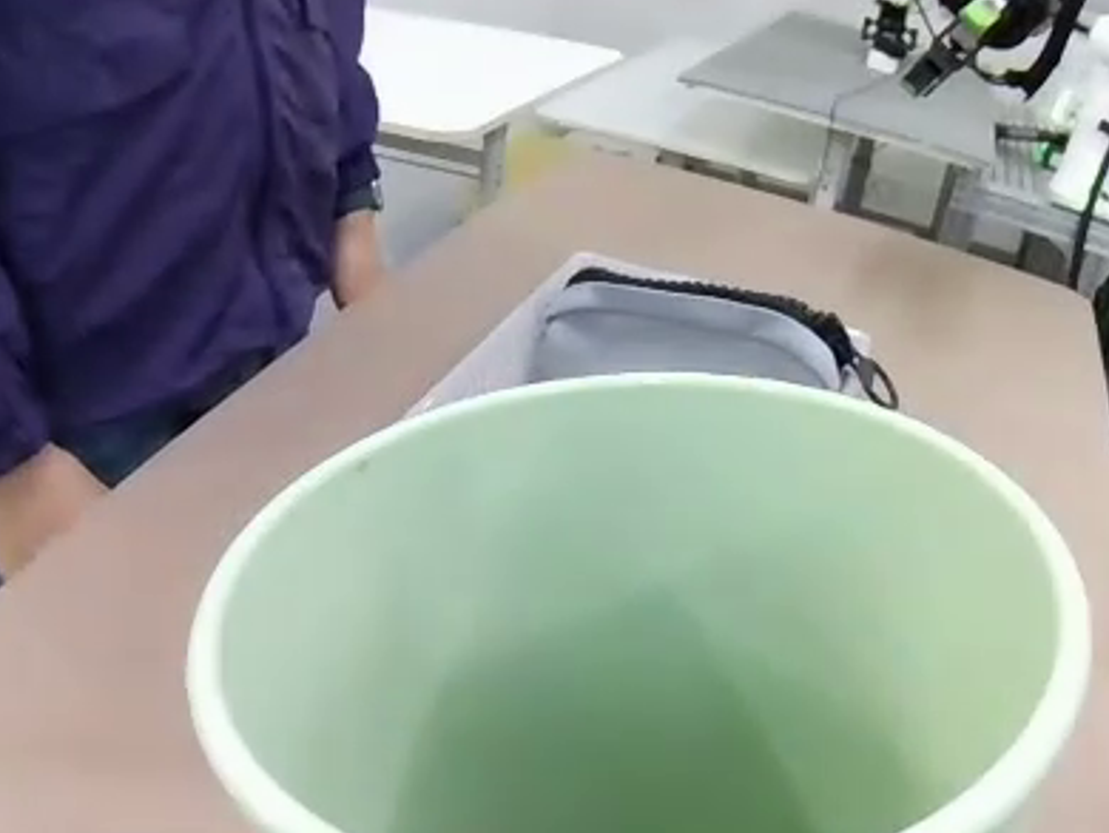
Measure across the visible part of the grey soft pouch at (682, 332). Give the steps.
Actual size ≈ 19.3 cm
Edge pixels: (545, 322), (854, 346)
Size in pixels = √((854 - 545)² + (346 - 322)²) = 310 px
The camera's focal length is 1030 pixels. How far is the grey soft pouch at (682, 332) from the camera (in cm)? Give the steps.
Distance = focal length · actual size / size in pixels = 1030 · 19.3 / 310 = 64.1 cm
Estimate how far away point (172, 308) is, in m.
0.63
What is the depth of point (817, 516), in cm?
11.6
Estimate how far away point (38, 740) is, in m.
0.42
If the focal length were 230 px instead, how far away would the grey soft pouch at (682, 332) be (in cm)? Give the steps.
Distance = focal length · actual size / size in pixels = 230 · 19.3 / 310 = 14.3 cm
